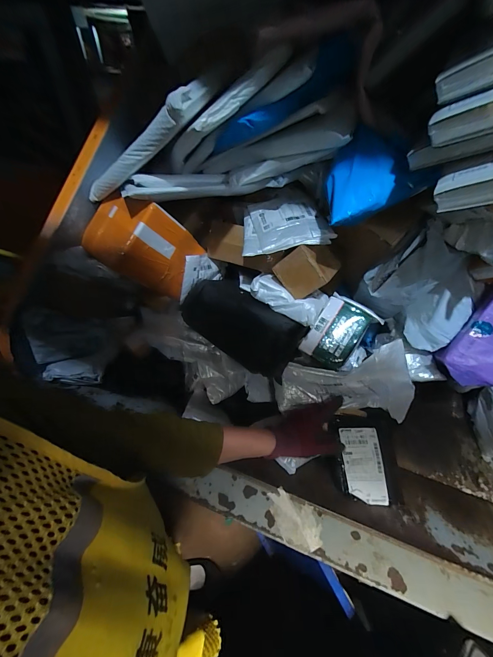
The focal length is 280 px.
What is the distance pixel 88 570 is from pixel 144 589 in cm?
5.8

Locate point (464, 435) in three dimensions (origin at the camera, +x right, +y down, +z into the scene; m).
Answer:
(0.511, 0.250, 0.668)

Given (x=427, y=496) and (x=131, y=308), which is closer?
(x=427, y=496)

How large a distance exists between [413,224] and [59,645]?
728mm

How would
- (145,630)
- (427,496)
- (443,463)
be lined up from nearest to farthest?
(145,630), (427,496), (443,463)

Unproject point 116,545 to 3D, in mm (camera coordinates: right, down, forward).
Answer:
(-106, 178, 233)

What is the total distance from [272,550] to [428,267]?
0.98 m

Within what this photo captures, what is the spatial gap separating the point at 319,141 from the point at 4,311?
0.65 meters

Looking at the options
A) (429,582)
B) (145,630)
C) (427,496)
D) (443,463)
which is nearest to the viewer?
(145,630)

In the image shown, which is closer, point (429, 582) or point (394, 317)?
point (429, 582)

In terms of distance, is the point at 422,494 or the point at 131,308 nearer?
the point at 422,494

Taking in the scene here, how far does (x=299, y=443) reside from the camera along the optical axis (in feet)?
1.55

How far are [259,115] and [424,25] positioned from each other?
0.874ft

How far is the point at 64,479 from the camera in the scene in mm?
223

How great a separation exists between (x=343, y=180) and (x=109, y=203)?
1.527 ft

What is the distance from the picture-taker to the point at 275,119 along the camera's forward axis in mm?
467

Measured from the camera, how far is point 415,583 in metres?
0.41

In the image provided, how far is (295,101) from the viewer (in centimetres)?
46.9

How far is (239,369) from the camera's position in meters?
0.62

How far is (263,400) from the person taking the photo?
0.64 m

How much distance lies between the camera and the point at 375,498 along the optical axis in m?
0.49

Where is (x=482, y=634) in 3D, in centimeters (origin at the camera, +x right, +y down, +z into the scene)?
(31.7, 41.1, 38.2)

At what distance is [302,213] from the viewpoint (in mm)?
598
